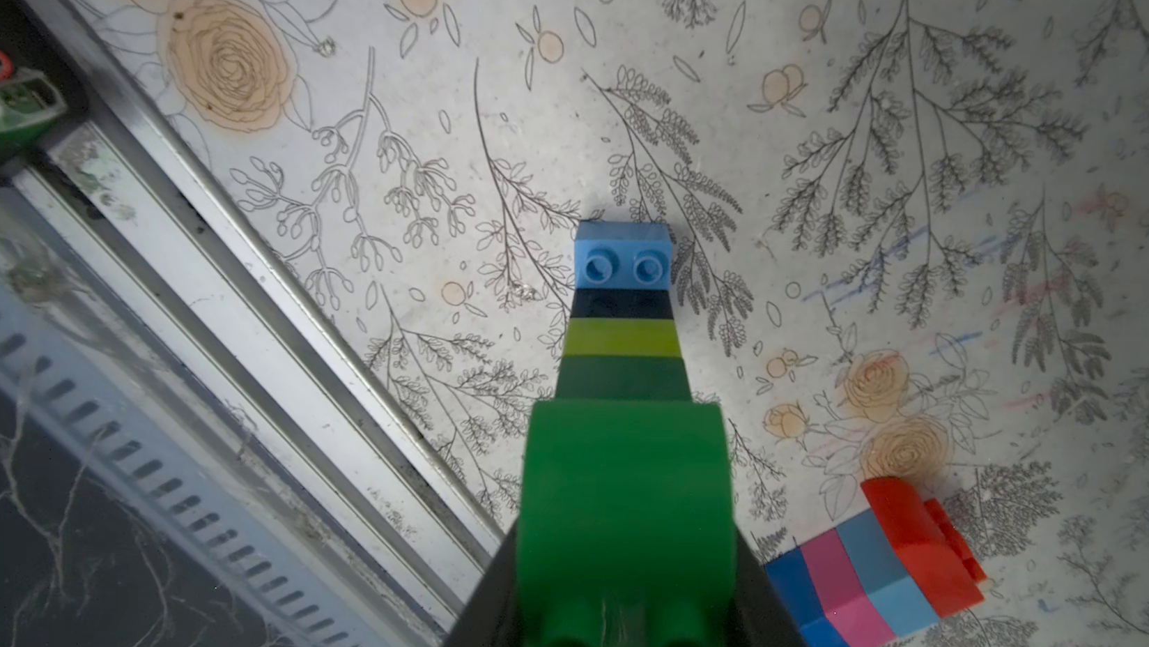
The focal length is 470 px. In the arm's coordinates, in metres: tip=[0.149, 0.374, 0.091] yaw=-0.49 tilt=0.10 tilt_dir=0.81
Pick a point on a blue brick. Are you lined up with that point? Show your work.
Blue brick: at (621, 252)
Going straight down, the gripper lands at: (618, 316)
Gap right in the image ≈ 0.000 m
Gap up in the image ≈ 0.032 m
Image right, in the arm's axes = (cos(yaw), sin(yaw)) = (cos(-0.49), sin(-0.49)) = (0.882, -0.471)
Image up, in the arm's axes = (-sin(yaw), cos(yaw)) = (0.471, 0.882)
Move = gap right × image right + gap up × image up = 0.000 × (0.882, -0.471) + 0.032 × (0.471, 0.882) = (0.015, 0.028) m
Target = tip + move = (0.149, 0.374) + (0.015, 0.028) = (0.164, 0.402) m
Distance to move = √(0.015² + 0.028²) = 0.032 m
Lined up (within 0.02 m)? 0.032 ≥ 0.02, so no
